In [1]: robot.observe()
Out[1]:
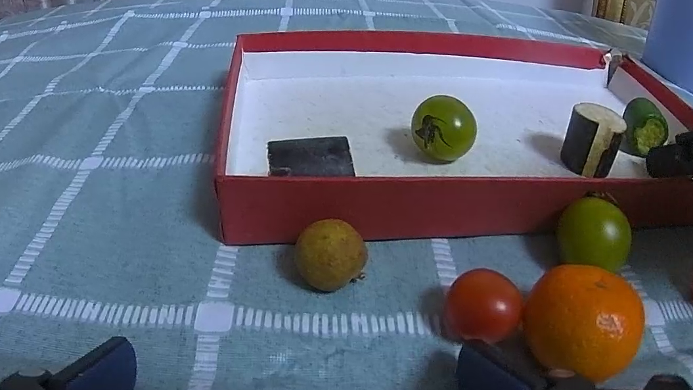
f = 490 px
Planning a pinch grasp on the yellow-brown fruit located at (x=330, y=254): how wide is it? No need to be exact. 26 mm.
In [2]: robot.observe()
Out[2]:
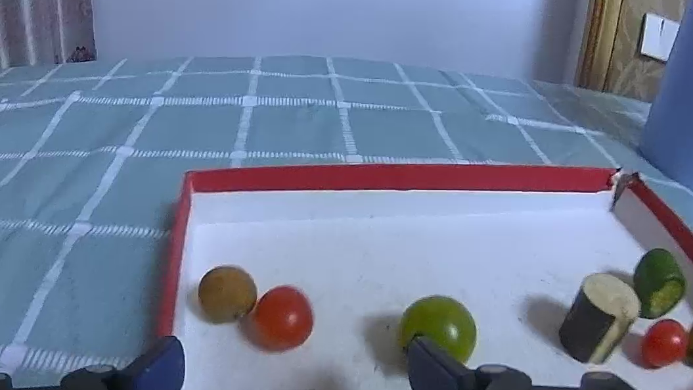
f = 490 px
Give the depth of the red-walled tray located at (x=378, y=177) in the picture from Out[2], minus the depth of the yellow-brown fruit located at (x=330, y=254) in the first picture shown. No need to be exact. 121 mm.
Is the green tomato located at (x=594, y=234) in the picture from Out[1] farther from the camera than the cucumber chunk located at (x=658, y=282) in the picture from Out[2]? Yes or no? No.
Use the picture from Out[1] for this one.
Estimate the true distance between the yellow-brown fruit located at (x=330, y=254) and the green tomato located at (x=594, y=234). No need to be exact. 106 mm.
